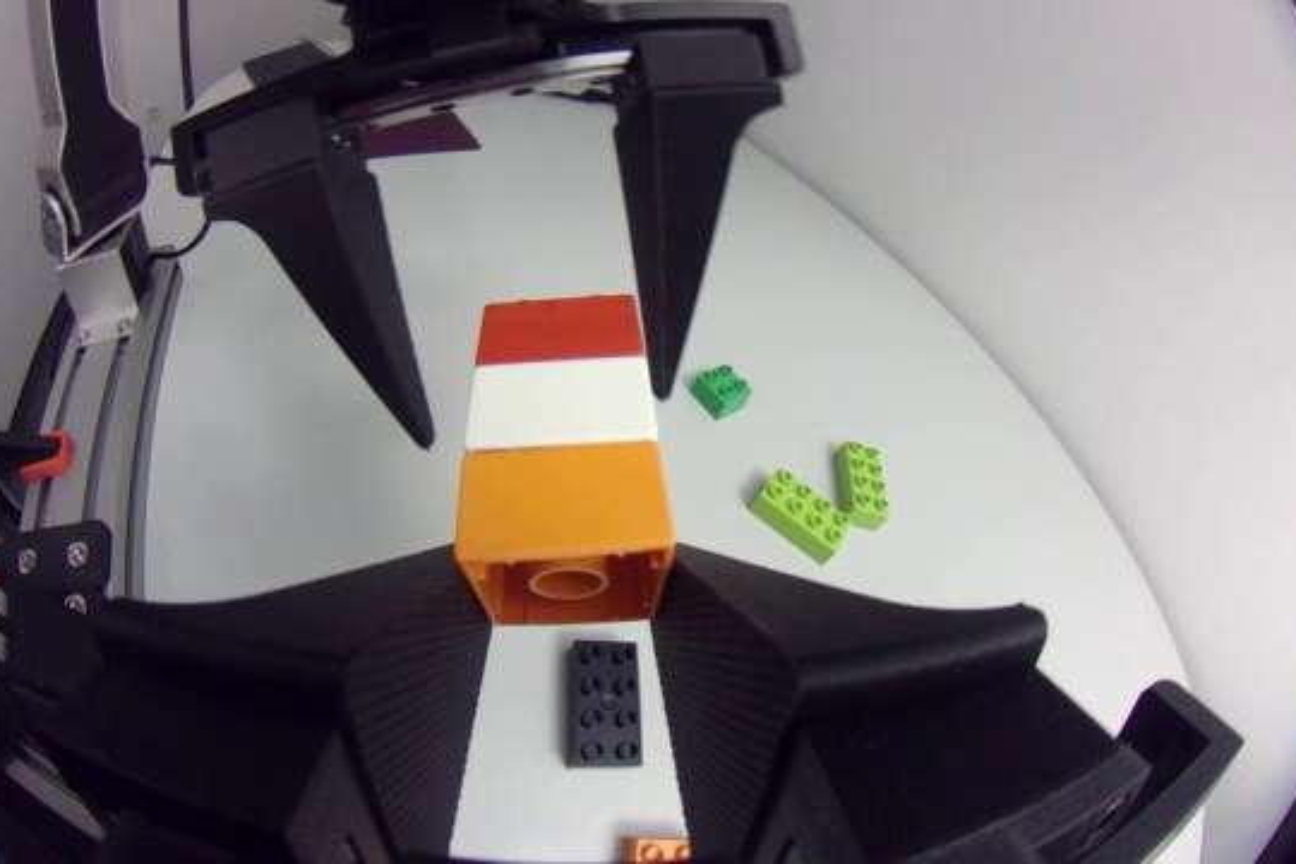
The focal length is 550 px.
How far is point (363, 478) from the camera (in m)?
0.299
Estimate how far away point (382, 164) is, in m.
0.576
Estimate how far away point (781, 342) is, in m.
0.472
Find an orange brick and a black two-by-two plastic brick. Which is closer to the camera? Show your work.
Orange brick: pixel (565, 531), depth ≈ 7.4 cm
Black two-by-two plastic brick: pixel (603, 661), depth ≈ 23.7 cm
Compare the depths: 7.4 < 23.7
Answer: orange brick
